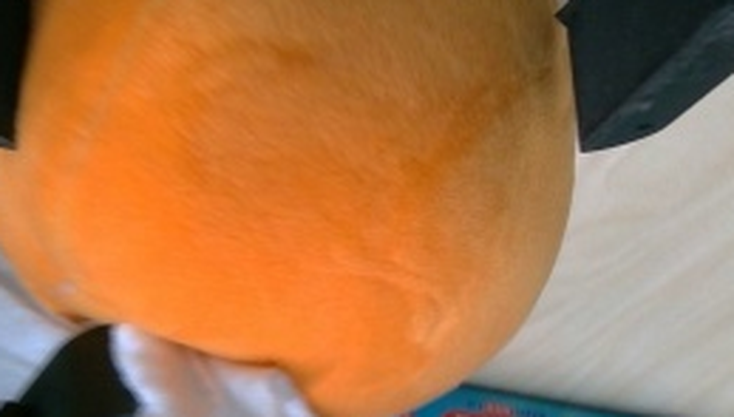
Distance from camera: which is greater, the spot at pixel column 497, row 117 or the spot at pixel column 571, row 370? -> the spot at pixel column 571, row 370
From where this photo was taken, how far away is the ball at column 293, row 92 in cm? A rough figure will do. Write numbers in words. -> eight centimetres
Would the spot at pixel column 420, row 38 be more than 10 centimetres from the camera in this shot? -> no
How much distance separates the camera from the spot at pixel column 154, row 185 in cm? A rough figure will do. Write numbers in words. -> nine centimetres
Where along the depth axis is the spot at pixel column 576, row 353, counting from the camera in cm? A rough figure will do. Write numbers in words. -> twenty-seven centimetres
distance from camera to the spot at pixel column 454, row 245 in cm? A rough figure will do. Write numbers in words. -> nine centimetres
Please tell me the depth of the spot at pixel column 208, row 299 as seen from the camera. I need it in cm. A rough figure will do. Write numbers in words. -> nine centimetres
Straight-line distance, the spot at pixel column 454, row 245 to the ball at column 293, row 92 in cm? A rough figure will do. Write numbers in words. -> three centimetres
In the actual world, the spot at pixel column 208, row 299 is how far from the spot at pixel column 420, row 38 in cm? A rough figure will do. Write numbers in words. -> five centimetres
